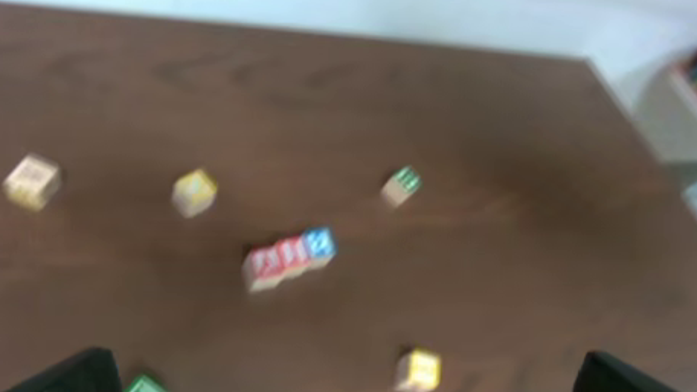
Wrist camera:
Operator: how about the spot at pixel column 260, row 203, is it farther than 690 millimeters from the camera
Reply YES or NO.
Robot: NO
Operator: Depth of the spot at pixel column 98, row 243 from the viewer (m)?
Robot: The camera is 0.459 meters from the spot at pixel column 98, row 243.
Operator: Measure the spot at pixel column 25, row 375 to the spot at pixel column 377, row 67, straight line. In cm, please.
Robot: Straight line: 59.1 centimeters.
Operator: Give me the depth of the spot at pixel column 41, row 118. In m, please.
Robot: 0.505 meters.
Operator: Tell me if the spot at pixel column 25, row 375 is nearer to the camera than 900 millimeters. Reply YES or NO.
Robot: YES
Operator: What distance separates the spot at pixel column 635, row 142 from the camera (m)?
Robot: 0.948 meters from the camera.
